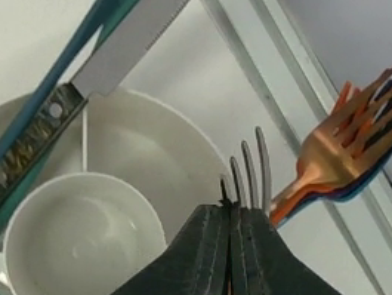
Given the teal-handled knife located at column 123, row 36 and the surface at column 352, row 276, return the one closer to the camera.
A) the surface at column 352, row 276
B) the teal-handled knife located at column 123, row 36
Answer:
B)
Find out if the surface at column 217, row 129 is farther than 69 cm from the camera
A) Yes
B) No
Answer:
B)
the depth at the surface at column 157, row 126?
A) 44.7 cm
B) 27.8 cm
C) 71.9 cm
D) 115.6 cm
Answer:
B)
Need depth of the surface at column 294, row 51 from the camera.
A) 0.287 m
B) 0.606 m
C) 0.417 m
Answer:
C)
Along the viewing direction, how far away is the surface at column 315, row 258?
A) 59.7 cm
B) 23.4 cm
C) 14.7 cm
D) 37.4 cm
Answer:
D)
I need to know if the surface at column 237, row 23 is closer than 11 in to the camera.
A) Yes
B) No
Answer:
B)
